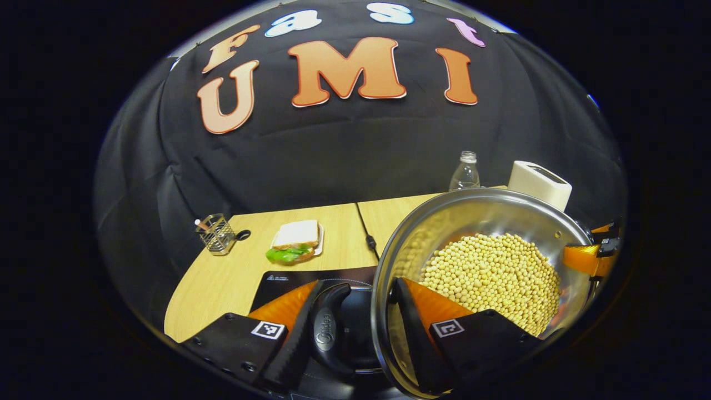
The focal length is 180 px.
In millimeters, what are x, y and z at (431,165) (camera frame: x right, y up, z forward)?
(263, 146, 567)

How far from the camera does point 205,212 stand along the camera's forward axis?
602 mm

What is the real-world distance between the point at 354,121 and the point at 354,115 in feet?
0.075

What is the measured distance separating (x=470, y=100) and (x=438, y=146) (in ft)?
0.807

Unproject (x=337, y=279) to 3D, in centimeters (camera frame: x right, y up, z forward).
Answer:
(-3.1, -14.6, 27.4)

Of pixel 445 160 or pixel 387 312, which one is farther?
pixel 445 160

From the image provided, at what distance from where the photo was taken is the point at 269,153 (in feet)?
1.820

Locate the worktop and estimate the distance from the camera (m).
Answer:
(233, 278), 0.318 m

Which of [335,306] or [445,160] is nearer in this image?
[335,306]

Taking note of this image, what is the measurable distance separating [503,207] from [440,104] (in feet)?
1.533

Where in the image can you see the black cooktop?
(311,276)

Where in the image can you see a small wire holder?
(215,234)

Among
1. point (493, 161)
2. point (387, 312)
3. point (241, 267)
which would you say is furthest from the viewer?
point (493, 161)

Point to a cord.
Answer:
(369, 238)

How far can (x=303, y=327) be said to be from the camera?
70 millimetres

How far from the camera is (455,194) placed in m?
0.188

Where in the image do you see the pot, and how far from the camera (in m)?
[489,261], 0.163 m

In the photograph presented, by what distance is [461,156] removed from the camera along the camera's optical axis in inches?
11.67

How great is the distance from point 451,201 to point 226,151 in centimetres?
73.6

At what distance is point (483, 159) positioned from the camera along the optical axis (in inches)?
20.62

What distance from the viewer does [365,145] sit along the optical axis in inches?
21.47

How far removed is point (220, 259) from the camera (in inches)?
14.85

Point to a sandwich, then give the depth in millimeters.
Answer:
[294, 241], 382 millimeters
